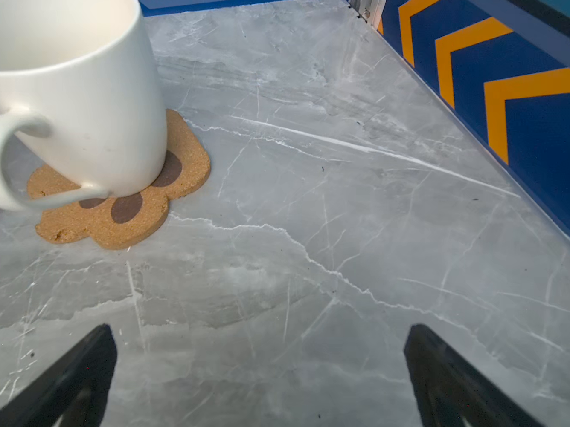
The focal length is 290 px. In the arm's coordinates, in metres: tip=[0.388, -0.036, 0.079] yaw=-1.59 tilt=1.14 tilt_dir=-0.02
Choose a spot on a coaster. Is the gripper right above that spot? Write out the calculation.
Coaster: at (119, 221)
Going straight down, the gripper lands at: (265, 371)
Gap right in the picture ≈ -0.097 m
Gap up in the picture ≈ 0.076 m
Picture right, in the arm's axes = (cos(yaw), sin(yaw)) = (cos(-1.59), sin(-1.59)) = (-0.019, -1.000)
Picture up, in the arm's axes = (-sin(yaw), cos(yaw)) = (1.000, -0.019)
Move = gap right * picture right + gap up * picture up = -0.097 * (-0.019, -1.000) + 0.076 * (1.000, -0.019) = (0.078, 0.096) m
New position = tip + move = (0.388, -0.036) + (0.078, 0.096) = (0.466, 0.060) m
Length of the move = sqrt(0.078^2 + 0.096^2) = 0.124 m
Lined up (within 0.02 m)? 0.124 >= 0.02, so no
